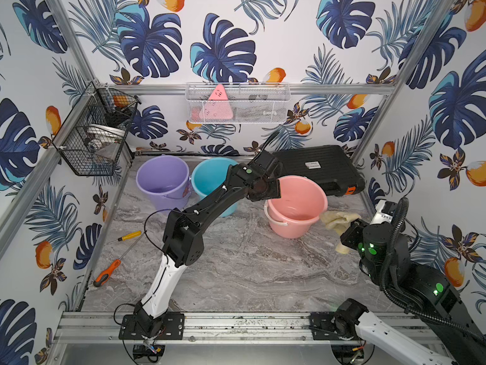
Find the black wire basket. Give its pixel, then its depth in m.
(90, 141), 0.853 m
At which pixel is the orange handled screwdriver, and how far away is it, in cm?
(103, 278), 83.6 cm
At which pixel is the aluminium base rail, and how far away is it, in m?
(74, 328), 0.774 m
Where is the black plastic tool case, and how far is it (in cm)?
(344, 165), 111.5 cm
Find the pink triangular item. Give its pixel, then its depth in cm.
(217, 105), 93.7 cm
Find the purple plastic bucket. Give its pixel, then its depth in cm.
(166, 179), 94.0 cm
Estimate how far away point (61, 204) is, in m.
0.781
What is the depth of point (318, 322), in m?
0.765
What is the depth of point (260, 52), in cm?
85.8
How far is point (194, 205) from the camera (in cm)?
57.7
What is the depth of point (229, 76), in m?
0.923
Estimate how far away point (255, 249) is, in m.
0.927
